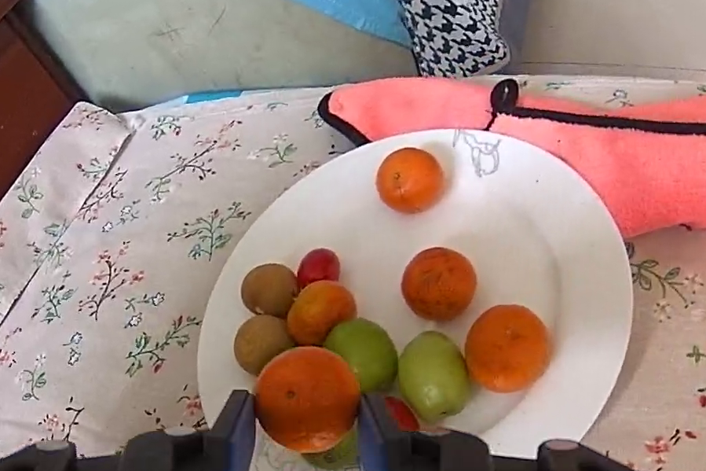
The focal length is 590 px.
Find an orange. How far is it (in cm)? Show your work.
Position in the image: (309, 390)
Edge pixels: (296, 450), (316, 347)
Apparent size = √((316 − 296)² + (450 − 347)²) = 105 px
True size ≈ 2.6 cm
Distance = focal length × true size ÷ apparent size = 590 × 2.6 ÷ 105 = 14.6 cm
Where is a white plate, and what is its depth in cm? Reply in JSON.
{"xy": [539, 241], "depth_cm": 24.5}
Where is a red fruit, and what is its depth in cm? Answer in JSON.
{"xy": [321, 266], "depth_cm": 27.6}
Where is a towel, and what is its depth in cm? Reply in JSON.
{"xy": [696, 163], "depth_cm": 19.8}
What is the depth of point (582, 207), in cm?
23.6
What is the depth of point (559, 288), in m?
0.229
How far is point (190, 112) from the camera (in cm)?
46.1
